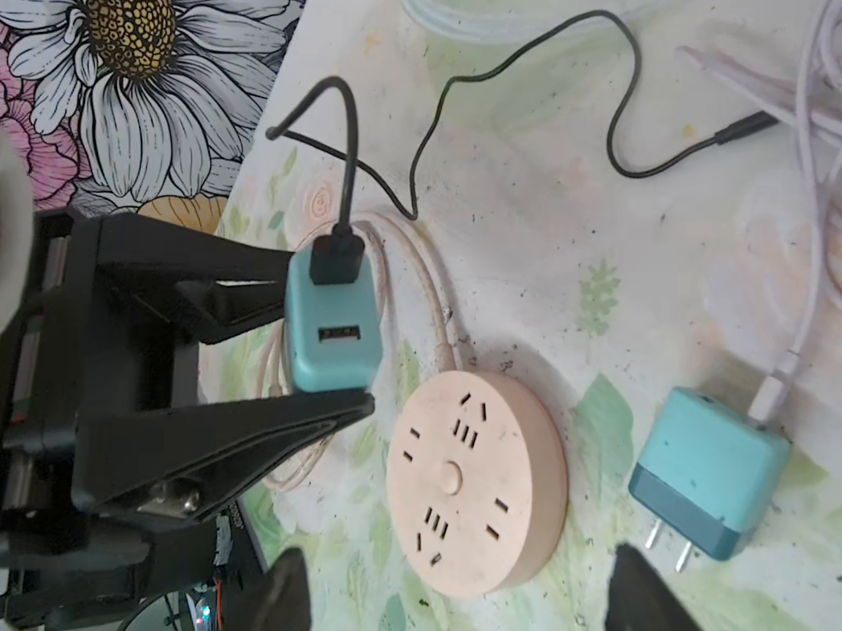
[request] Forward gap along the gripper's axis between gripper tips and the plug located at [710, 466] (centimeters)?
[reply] ~8 centimeters.
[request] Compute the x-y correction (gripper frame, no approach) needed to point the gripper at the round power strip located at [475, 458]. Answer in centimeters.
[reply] Right: 1 centimeter, down: 11 centimeters.
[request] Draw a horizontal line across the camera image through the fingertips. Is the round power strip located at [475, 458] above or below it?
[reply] The round power strip located at [475, 458] appears above the fingertips in the camera image.
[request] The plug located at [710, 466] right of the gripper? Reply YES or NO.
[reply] YES.
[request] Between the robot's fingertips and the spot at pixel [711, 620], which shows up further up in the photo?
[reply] In the photo, the robot's fingertips appear further up.
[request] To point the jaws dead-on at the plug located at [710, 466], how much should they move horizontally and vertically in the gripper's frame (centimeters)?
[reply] Shift 9 centimeters right and 6 centimeters down.
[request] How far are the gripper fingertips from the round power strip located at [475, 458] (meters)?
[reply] ~0.17 meters.
